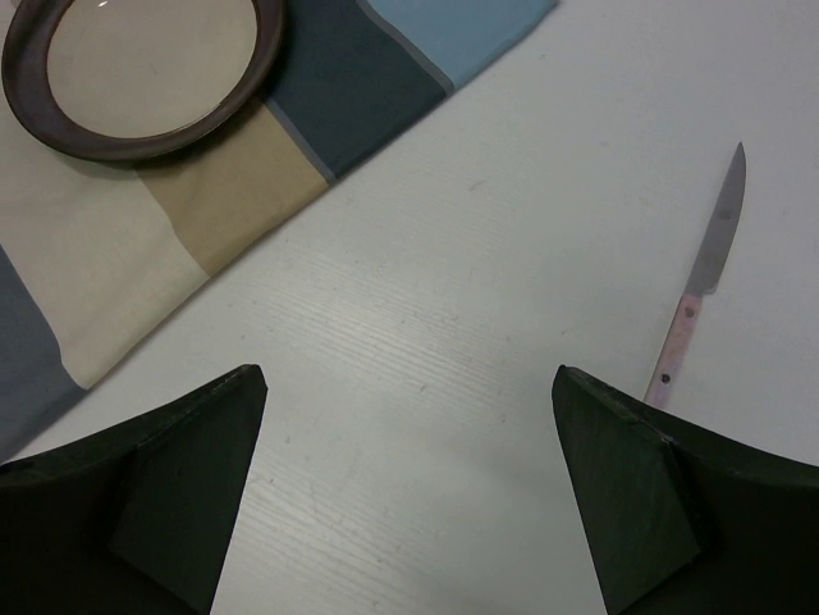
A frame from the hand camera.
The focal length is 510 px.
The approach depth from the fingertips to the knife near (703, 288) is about 13.9 cm.
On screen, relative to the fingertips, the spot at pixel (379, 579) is lower.
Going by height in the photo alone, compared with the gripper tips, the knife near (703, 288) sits higher.
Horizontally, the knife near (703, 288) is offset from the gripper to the right.
